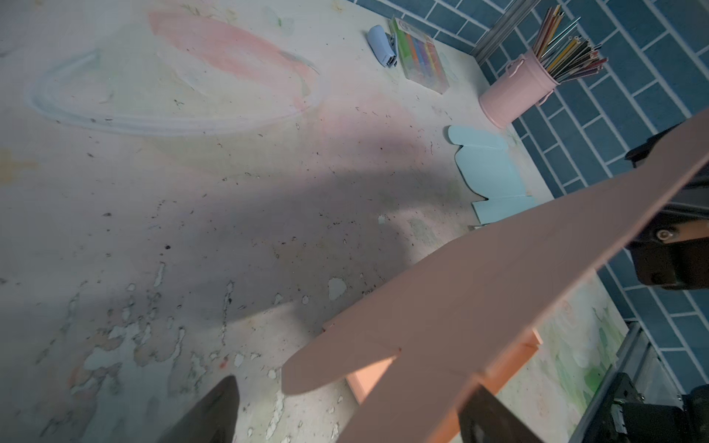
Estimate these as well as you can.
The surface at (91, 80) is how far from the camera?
About 19.8 centimeters.
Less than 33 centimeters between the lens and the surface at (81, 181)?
Yes.
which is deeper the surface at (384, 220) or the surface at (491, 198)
The surface at (491, 198).
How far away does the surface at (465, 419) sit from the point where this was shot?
About 8.2 centimeters.
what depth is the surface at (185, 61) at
About 24.5 centimeters.
